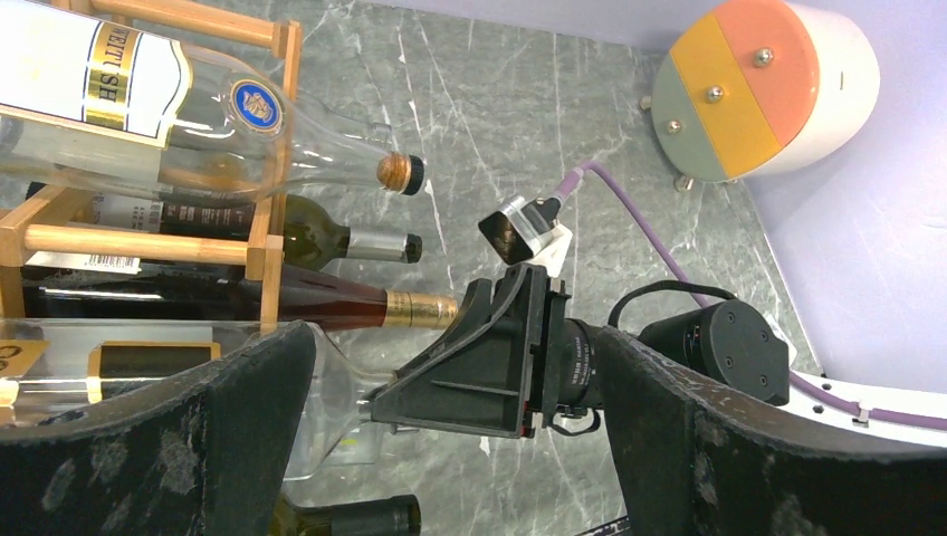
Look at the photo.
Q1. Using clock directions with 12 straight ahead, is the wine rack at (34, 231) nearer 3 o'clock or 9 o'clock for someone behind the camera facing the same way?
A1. 9 o'clock

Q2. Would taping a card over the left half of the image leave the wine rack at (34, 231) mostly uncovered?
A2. no

